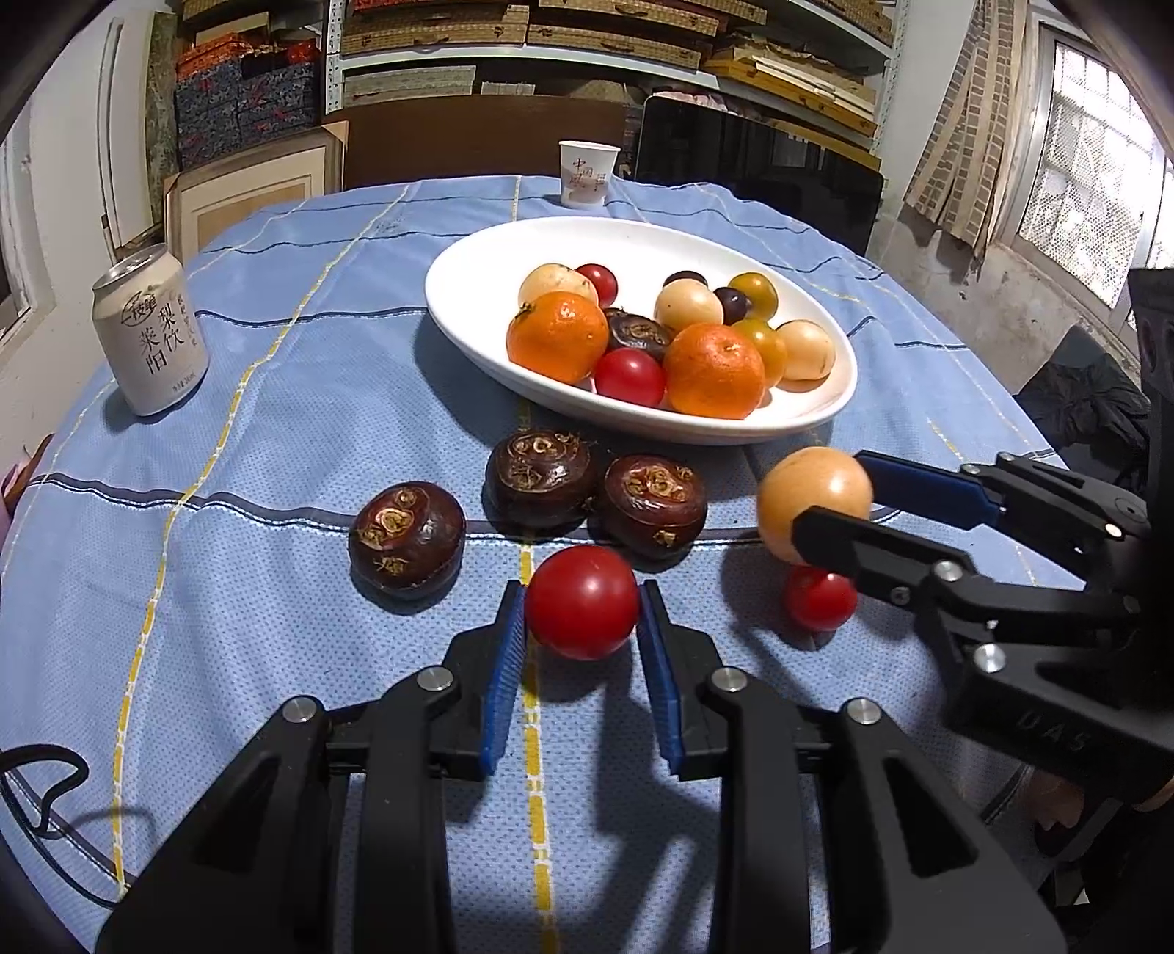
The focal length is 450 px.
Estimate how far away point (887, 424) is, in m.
0.235
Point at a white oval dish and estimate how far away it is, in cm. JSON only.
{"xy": [470, 287], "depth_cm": 24.7}
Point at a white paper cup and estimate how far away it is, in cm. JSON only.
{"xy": [589, 175], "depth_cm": 43.5}
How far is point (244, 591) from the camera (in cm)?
12.4
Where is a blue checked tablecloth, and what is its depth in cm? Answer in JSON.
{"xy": [257, 602], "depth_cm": 12.3}
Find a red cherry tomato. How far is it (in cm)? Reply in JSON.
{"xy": [582, 602], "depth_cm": 10.6}
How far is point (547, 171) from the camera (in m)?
1.103
